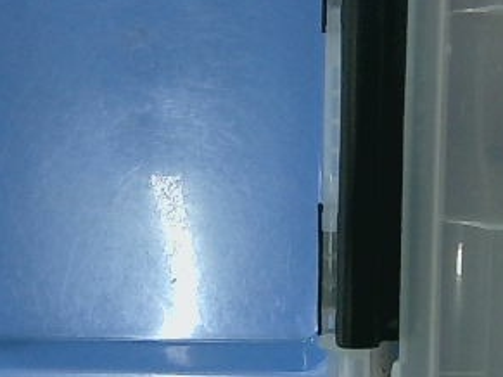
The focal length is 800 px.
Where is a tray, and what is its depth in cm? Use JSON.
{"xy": [123, 82], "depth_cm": 47.8}
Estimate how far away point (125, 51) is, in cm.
47.6
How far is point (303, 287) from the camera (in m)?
0.49
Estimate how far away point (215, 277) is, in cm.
48.9
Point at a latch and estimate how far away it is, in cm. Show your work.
Position in the image: (363, 116)
Opposite edges: (324, 111), (404, 113)
Apparent size = sqrt((404 - 324)^2 + (113 - 111)^2) = 80 px
Physical size ≈ 3.1 cm
Distance = focal length * physical size / apparent size = 800 * 3.1 / 80 = 31.0 cm
